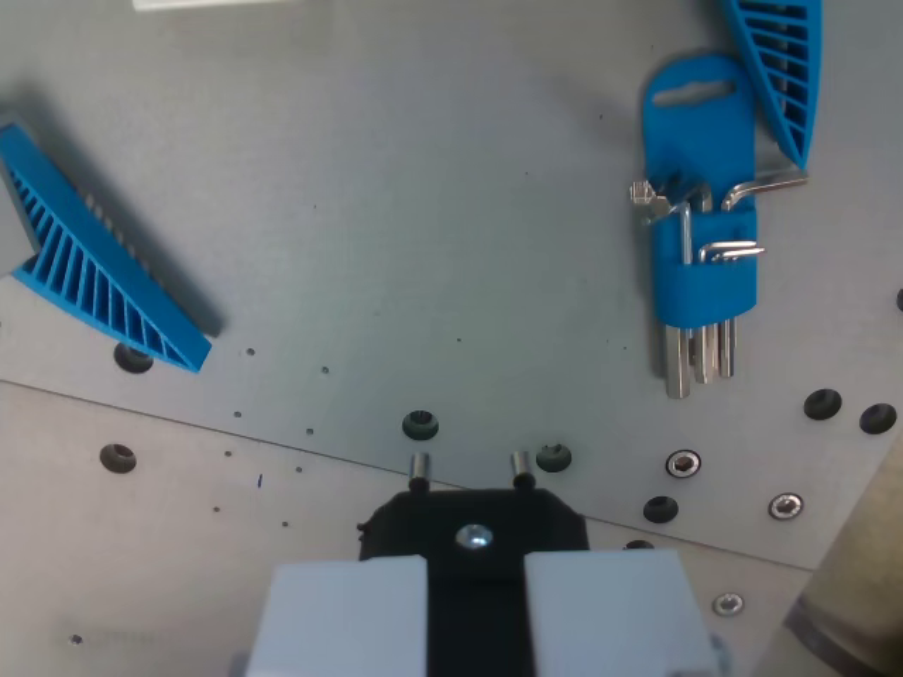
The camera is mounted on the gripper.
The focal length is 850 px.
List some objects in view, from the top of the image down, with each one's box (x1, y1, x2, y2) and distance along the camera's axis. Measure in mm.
1. blue plastic bracket: [722, 0, 821, 169]; 326 mm
2. blue hex key set: [631, 0, 821, 399]; 353 mm
3. blue plastic bracket: [643, 55, 756, 329]; 358 mm
4. blue plastic bracket: [0, 126, 210, 372]; 359 mm

